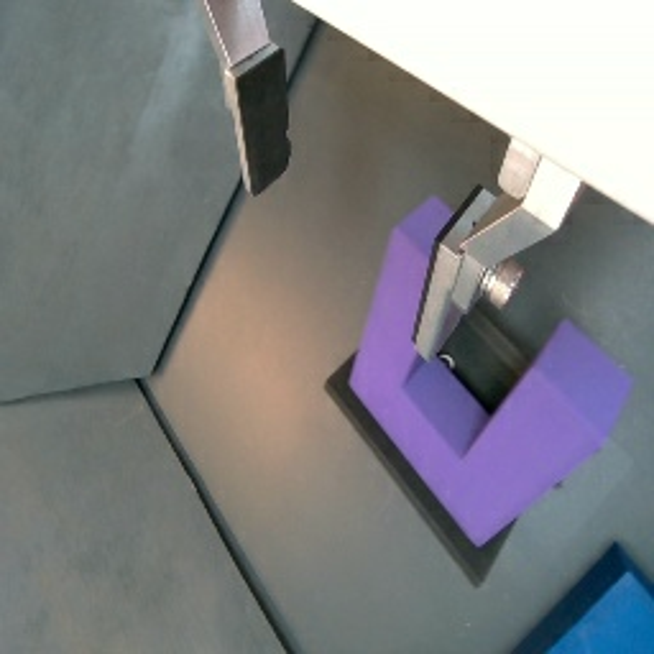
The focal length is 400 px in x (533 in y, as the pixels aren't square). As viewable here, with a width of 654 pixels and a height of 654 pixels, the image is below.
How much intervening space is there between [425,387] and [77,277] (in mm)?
290

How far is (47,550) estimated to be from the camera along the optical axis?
0.312 m

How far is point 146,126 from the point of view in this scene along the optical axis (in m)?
0.303

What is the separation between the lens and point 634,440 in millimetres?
209

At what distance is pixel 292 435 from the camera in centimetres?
30.6

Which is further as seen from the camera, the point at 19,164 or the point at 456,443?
the point at 19,164

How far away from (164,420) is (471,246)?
33.0 centimetres

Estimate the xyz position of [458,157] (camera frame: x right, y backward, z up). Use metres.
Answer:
(0.088, -0.253, 0.081)

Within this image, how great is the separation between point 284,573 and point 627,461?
0.232 metres

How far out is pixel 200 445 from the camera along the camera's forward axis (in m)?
0.350

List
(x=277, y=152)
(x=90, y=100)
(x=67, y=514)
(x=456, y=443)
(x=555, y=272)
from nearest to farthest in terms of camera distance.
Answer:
(x=277, y=152)
(x=456, y=443)
(x=555, y=272)
(x=90, y=100)
(x=67, y=514)

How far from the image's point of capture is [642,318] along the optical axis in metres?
0.208

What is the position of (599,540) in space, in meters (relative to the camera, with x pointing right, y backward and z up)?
(0.153, -0.216, -0.088)

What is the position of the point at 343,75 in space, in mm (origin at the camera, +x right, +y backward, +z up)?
(17, -291, 138)

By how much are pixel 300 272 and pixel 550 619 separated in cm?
22.7

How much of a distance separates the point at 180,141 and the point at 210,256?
0.074 metres

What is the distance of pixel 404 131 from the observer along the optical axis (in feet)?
0.883

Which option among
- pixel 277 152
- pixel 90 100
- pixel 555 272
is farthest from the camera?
pixel 90 100

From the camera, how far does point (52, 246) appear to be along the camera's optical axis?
322mm

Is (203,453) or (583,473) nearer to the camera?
(583,473)

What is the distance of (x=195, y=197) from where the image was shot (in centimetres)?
32.4

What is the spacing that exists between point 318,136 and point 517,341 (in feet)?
0.580

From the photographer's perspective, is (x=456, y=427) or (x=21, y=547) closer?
(x=456, y=427)
